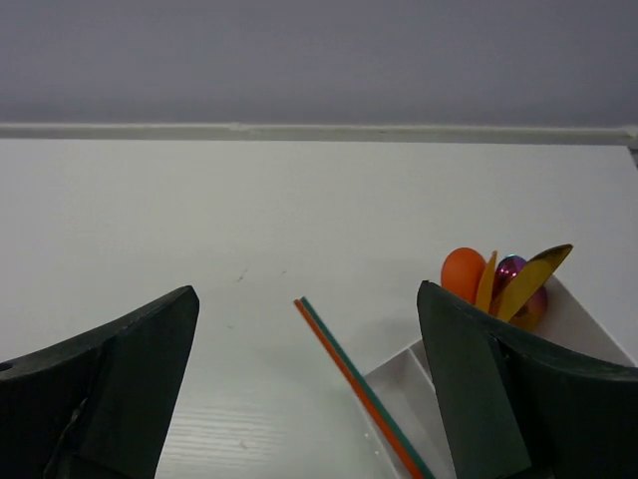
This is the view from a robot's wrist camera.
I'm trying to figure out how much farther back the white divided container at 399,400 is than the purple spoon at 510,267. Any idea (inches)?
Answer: around 3.5 inches
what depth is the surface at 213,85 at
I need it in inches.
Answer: around 18.7 inches
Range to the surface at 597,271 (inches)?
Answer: around 15.5 inches
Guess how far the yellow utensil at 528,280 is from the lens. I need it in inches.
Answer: around 8.9 inches
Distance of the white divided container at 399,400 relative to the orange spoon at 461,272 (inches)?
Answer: around 6.0 inches
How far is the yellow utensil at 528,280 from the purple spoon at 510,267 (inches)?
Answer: around 0.9 inches
